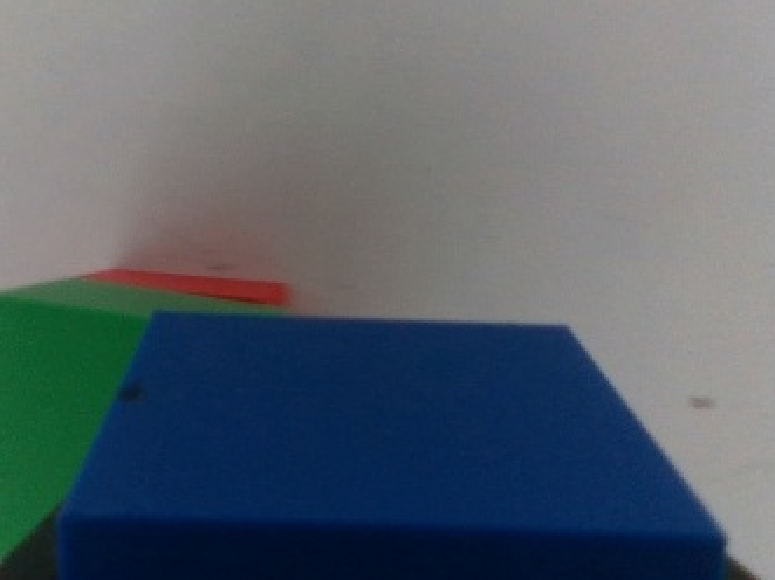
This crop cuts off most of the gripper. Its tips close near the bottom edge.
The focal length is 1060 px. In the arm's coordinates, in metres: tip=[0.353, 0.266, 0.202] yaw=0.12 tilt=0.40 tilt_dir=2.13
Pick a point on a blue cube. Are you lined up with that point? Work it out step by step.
Blue cube: pixel (387, 520)
Where the gripper would land: (356, 565)
Offset right in the image: about 0.007 m
Offset up in the image: about 0.012 m
Image right, in the arm's axes = (cos(yaw), sin(yaw)) = (cos(0.12), sin(0.12)) = (0.993, 0.120)
Image up, in the arm's axes = (-sin(yaw), cos(yaw)) = (-0.120, 0.993)
Move = offset right * image right + offset up * image up = 0.007 * (0.993, 0.120) + 0.012 * (-0.120, 0.993) = (0.006, 0.013) m
New position = tip + move = (0.353, 0.266) + (0.006, 0.013) = (0.359, 0.279) m
Length of the move = sqrt(0.006^2 + 0.013^2) = 0.014 m
Lined up (within 0.02 m)? 0.014 < 0.02, so yes
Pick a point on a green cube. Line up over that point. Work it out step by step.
Green cube: pixel (66, 328)
Where the gripper would land: (356, 565)
Offset right in the image: about -0.053 m
Offset up in the image: about 0.025 m
Image right, in the arm's axes = (cos(yaw), sin(yaw)) = (cos(0.12), sin(0.12)) = (0.993, 0.120)
Image up, in the arm's axes = (-sin(yaw), cos(yaw)) = (-0.120, 0.993)
Move = offset right * image right + offset up * image up = -0.053 * (0.993, 0.120) + 0.025 * (-0.120, 0.993) = (-0.056, 0.018) m
New position = tip + move = (0.353, 0.266) + (-0.056, 0.018) = (0.297, 0.284) m
Length of the move = sqrt((-0.056)^2 + 0.018^2) = 0.059 m
Lined up already (within 0.02 m)? 0.059 >= 0.02, so no
